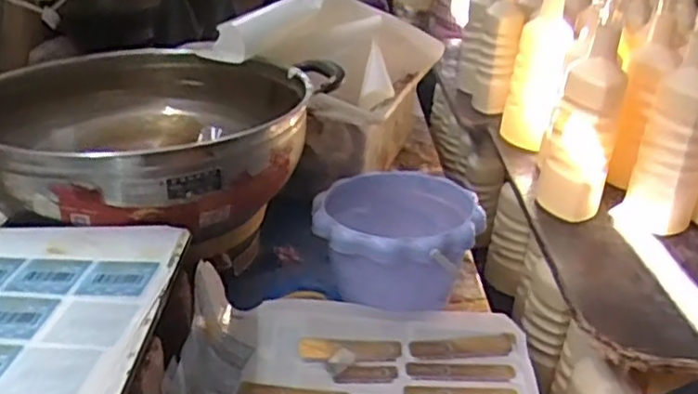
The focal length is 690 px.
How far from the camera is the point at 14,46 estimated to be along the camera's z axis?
1.16 metres

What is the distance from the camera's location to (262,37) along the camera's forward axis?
3.066 feet

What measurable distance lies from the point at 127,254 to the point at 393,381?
24.6 centimetres

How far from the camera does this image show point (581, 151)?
0.80 m

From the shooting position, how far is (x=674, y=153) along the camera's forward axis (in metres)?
0.76

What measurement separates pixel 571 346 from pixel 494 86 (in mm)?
586

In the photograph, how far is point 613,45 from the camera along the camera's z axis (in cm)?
82.4

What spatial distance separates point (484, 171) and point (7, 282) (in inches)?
37.77

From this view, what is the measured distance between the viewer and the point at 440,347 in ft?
2.05

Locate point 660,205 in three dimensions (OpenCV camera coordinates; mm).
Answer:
(364, 10, 802)

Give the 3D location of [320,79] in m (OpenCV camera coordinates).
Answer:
(-0.030, -0.126, 0.738)

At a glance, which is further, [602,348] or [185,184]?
[602,348]

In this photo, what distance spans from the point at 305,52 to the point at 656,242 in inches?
20.25

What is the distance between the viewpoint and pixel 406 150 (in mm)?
1088

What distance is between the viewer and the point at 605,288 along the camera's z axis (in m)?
0.68

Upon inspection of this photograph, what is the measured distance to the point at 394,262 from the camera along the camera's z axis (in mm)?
581

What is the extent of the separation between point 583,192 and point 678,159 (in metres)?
0.11

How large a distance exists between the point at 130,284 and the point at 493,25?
935 millimetres

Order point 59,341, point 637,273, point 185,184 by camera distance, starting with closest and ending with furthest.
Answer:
1. point 59,341
2. point 185,184
3. point 637,273

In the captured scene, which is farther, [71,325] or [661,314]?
[661,314]

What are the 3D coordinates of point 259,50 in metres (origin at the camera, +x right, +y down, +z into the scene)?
(-0.128, -0.209, 0.981)

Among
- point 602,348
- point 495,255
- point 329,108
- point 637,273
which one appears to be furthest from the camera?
point 495,255

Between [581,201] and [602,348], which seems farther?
[581,201]
